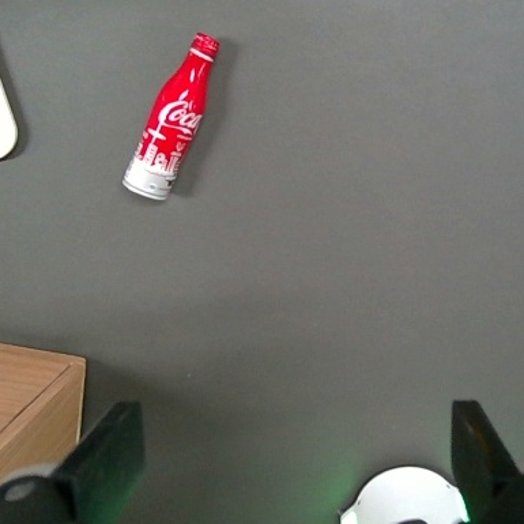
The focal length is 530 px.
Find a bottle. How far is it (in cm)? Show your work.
Position in the image: (177, 110)
Endpoints: (141, 194), (210, 37)
Apparent size = √((210 - 141)² + (194 - 37)²) = 171 px
Actual size ≈ 18.7 cm
Depth = focal length · actual size / apparent size = 530 · 18.7 / 171 = 58.0 cm
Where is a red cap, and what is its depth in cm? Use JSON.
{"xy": [207, 45], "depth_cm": 55.6}
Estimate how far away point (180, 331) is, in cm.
67.6
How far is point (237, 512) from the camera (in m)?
0.743
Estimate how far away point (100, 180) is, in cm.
62.7
